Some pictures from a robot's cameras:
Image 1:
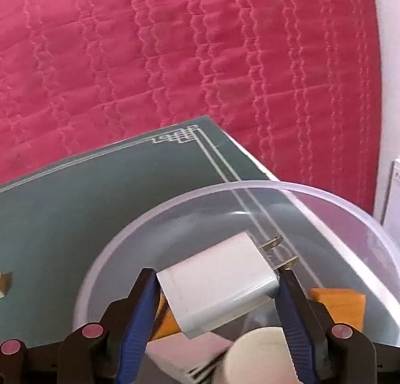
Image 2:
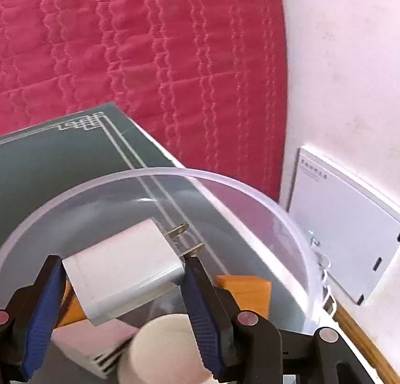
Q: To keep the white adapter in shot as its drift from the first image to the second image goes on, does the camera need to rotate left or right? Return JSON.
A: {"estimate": "left"}
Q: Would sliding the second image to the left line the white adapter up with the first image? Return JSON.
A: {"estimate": "no"}
